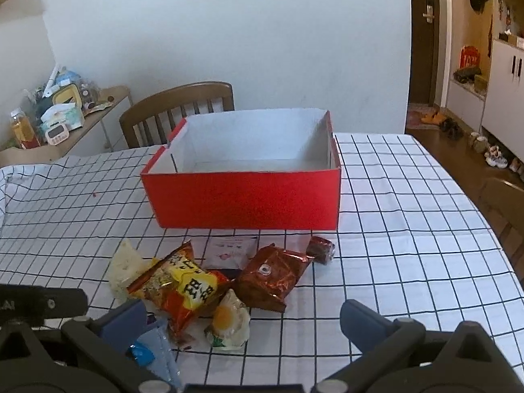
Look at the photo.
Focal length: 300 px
If you put the red box seen at (290, 150) next to the copper-brown foil packet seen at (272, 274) on a table, which would be longer?
Answer: The red box
Which way along the image's horizontal axis does the copper-brown foil packet need to go to meet the black grid? Reply with left or right.
Answer: Right
The black grid is the target. Which way does the red box seen at (290, 150) have to move in the image to reach it, right or left?
Answer: Right
Thinking about the black grid, would the red box seen at (290, 150) need to go farther away from the camera or closer to the camera to end up in the same spot?
Answer: Closer
